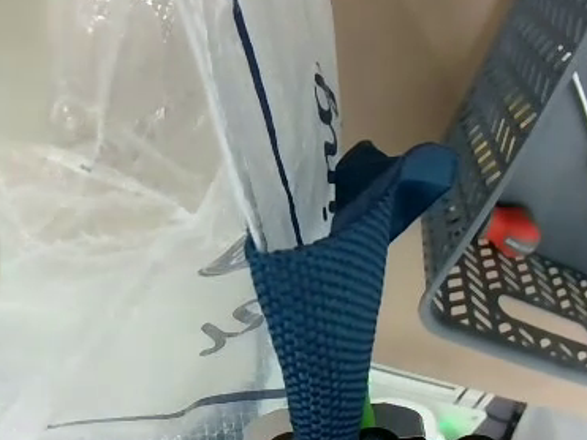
**Is it the spot at (359,367) or the spot at (541,398) that's farther from the camera?**
The spot at (541,398).

**Give me the range from the camera to the spot at (521,5).**
31.1 cm.

**How far does the camera sit from the spot at (571,285)?**
41.7 cm.

**What distance is the spot at (488,227) from the camera at?**
40.7 cm.

**How far is the spot at (557,306) from where the picture was taken?**
39.3 cm.

**What's the distance between the spot at (359,367) and the spot at (488,227)?**
33.3 cm.

**I'm wondering how far the spot at (557,306) is from the spot at (541,398).**
14.7 cm.

